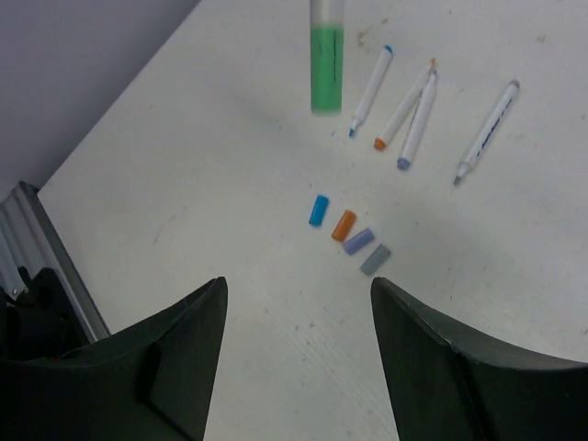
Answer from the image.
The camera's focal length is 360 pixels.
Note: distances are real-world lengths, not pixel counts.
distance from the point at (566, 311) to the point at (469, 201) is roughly 11cm
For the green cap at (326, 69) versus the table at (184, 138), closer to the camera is the green cap.
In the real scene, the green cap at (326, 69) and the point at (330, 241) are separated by 24cm, point to point.
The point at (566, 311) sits 27cm from the camera.
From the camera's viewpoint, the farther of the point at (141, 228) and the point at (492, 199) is the point at (141, 228).
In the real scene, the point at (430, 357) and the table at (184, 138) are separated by 47cm, point to point.
